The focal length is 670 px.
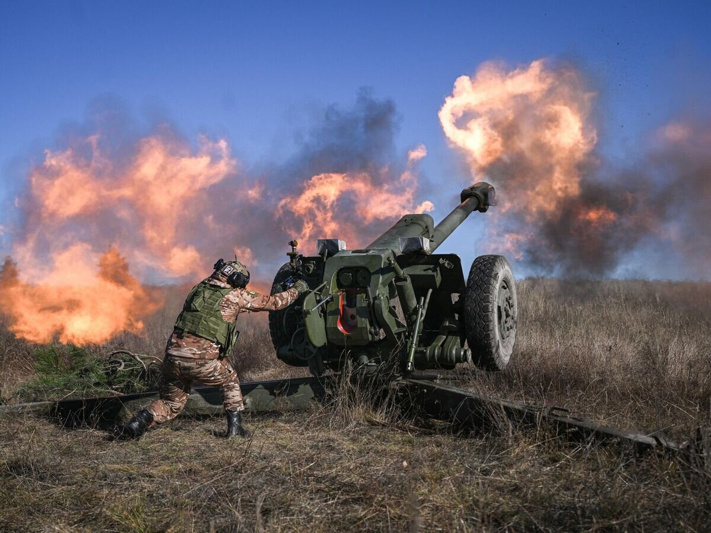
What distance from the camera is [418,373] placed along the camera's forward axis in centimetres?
868

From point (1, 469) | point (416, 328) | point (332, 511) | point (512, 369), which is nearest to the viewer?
point (332, 511)

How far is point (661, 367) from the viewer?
287 inches

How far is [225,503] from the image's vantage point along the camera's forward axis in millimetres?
4055

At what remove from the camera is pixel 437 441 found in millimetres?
5664

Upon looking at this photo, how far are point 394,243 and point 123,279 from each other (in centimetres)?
606

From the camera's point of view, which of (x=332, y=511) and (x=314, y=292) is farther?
(x=314, y=292)

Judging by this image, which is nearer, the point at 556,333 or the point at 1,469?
the point at 1,469

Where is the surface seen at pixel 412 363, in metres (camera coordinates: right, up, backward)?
(0.53, -0.91, -6.27)

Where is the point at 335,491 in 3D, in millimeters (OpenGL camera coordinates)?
(-123, -1396, -4172)

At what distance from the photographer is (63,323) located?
1087 cm

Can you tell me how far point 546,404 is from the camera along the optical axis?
6012 mm

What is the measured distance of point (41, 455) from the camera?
5270 millimetres

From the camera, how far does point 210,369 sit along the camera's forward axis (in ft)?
20.9

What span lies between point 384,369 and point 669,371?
309cm

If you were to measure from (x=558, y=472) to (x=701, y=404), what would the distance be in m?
2.55

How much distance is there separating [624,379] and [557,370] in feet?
2.64

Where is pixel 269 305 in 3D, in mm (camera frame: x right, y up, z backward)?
(-828, -381, -6516)

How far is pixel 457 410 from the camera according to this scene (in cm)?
588

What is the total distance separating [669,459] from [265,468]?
2673mm

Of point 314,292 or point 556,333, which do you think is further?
point 556,333

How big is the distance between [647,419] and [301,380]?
3.24 m

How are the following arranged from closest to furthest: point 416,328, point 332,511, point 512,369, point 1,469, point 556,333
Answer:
1. point 332,511
2. point 1,469
3. point 416,328
4. point 512,369
5. point 556,333
